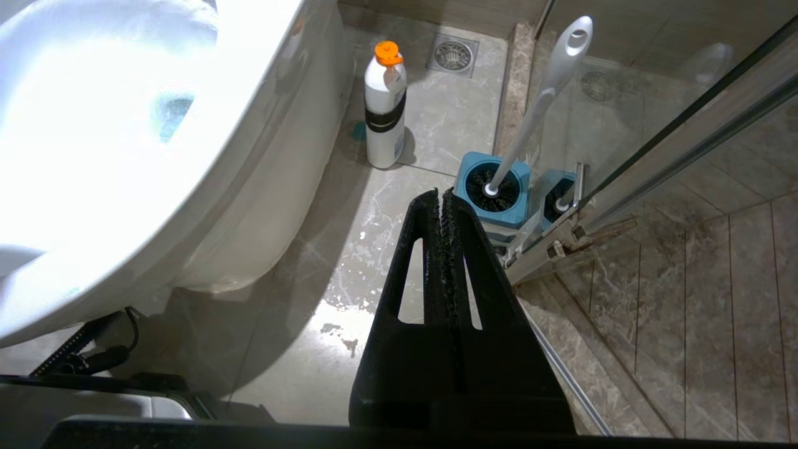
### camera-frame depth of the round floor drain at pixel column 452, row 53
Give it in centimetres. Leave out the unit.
82.5

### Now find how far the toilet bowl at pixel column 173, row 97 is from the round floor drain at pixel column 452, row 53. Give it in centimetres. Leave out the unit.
53.9

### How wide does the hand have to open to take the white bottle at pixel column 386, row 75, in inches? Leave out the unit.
2.2

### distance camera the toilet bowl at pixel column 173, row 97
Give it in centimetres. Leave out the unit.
53.0

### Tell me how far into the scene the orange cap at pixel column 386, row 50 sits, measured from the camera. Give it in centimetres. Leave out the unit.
49.2

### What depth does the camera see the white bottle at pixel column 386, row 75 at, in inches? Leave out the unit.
20.2

